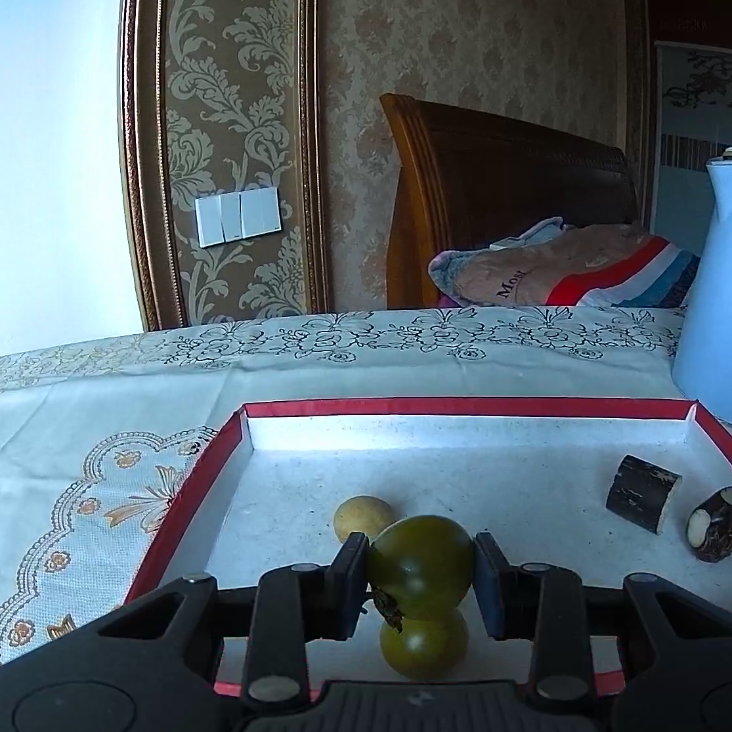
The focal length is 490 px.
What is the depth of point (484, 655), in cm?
19.0
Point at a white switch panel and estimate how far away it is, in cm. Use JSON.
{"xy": [238, 216], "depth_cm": 80.7}
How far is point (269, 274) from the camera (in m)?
0.913
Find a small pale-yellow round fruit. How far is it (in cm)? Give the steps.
Position in the image: (363, 516)
Edge pixels: (332, 520), (395, 512)
Apparent span = sqrt((395 - 332)^2 + (520 - 512)^2) = 64 px
True span ≈ 3.2 cm
Depth = focal length * true span / apparent span = 490 * 3.2 / 64 = 24.5 cm
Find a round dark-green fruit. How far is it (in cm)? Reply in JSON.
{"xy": [420, 566], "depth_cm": 13.4}
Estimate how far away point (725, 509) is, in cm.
21.0
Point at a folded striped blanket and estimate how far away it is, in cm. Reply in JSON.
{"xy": [570, 266], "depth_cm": 115.6}
